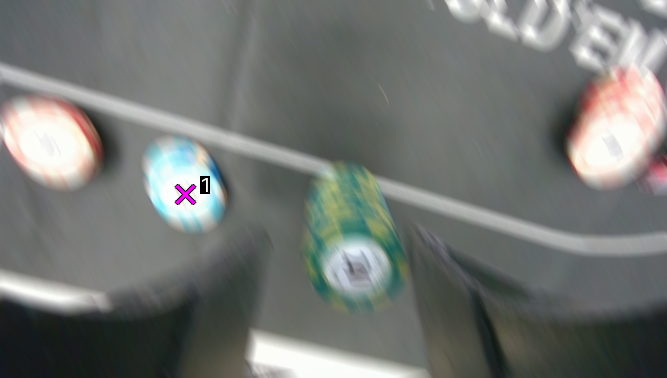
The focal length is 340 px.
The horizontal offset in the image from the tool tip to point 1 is 8.1 centimetres to the left.
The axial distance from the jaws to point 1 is 4.4 centimetres.
